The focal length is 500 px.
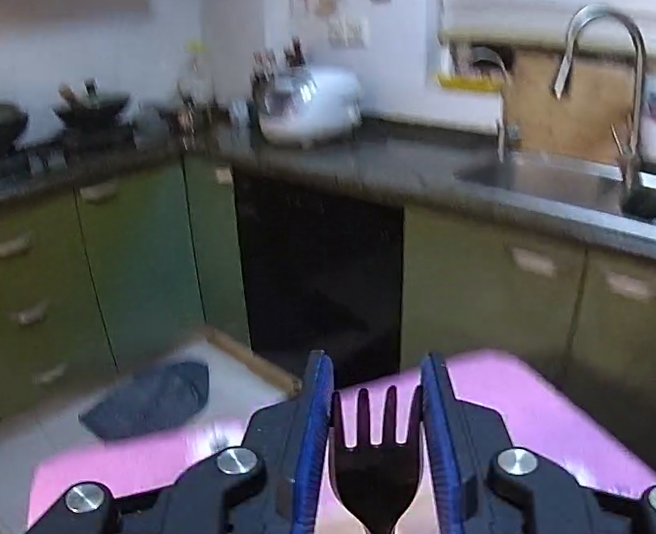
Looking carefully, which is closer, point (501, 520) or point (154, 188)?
point (501, 520)

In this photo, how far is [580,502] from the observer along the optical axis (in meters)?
0.066

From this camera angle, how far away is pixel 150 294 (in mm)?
1660

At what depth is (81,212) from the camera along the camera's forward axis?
4.500 ft

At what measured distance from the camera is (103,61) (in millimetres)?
1763

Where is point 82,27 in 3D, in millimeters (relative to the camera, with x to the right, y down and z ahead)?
(-1006, -932, 1646)

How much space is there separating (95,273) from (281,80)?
0.837 m

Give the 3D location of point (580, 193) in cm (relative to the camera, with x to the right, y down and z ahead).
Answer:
(55.0, -15.8, 98.3)

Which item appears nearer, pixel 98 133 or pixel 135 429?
pixel 135 429

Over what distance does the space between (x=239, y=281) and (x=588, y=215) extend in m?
1.101

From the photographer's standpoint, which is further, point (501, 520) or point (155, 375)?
point (155, 375)

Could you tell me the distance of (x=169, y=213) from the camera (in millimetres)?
1622

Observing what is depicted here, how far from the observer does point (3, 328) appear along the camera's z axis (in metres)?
1.263

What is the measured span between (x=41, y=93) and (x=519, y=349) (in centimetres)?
183.6

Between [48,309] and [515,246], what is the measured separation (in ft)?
4.347

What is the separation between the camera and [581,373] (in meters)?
0.869

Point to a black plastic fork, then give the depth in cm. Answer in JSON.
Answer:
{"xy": [377, 493], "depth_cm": 10.8}

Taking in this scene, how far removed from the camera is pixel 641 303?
0.742 metres
